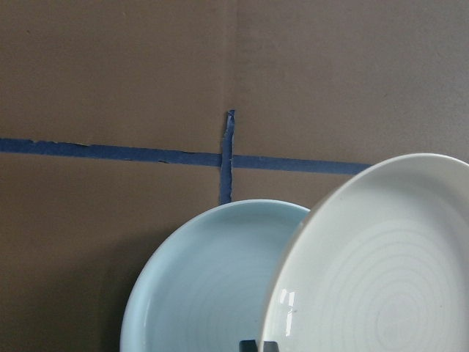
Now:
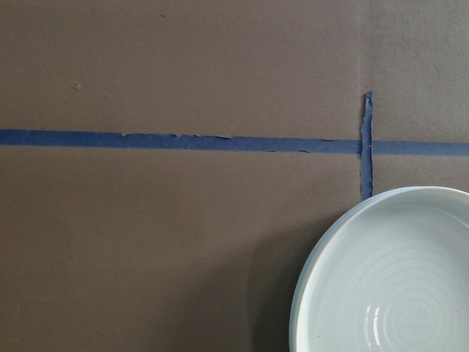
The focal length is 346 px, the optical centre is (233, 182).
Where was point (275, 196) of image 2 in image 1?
[132, 203]
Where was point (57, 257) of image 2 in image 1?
out of view
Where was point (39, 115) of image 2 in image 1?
out of view
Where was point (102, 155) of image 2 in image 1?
out of view
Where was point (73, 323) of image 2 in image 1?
out of view
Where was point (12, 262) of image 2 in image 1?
out of view
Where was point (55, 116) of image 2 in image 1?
out of view
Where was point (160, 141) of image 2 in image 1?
[18, 146]
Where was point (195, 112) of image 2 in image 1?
[56, 120]
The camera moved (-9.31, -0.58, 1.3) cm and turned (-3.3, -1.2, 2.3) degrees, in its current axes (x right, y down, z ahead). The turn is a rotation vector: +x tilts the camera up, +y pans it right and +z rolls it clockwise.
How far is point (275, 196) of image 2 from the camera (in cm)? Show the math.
In image 1: (132, 203)
Lens distortion: small
Corrected for the turn = (132, 203) rotated by (3.3, 1.2, -2.3) degrees = (141, 187)
Parallax in x = 141 − 275 = -134 px
Pixels from centre = 141 − 233 = -92 px
Depth = (focal length × move right − pixels from centre × move ahead) / parallax = (346 × (-9.31) − (-92) × 1.3) / (-134) = (-3221.26 − (-119.6)) / (-134) = -3101.66 / (-134) = 23.1 cm
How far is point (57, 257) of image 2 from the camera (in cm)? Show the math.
In image 1: out of view, so can't triangulate
Depth ≈ 20.7 cm
